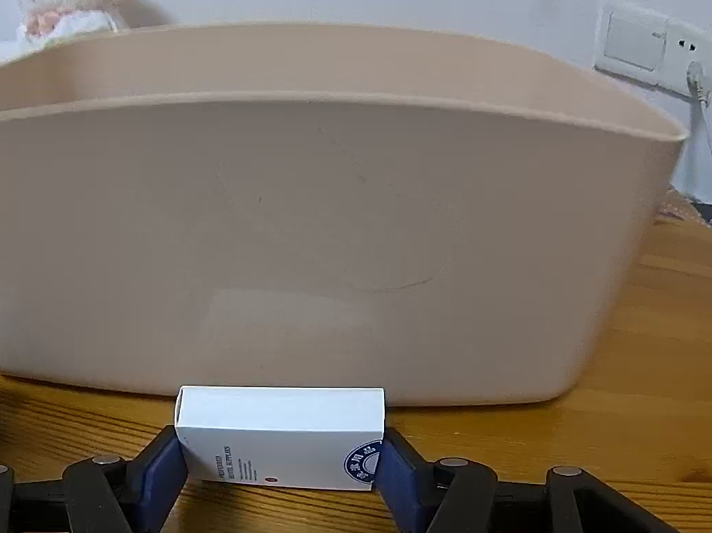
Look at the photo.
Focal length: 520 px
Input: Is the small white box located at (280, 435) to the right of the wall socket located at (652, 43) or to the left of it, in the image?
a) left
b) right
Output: a)
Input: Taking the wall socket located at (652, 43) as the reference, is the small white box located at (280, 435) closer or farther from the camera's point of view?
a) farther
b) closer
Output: b)
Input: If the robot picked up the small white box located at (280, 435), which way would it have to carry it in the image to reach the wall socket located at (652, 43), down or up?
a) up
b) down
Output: a)
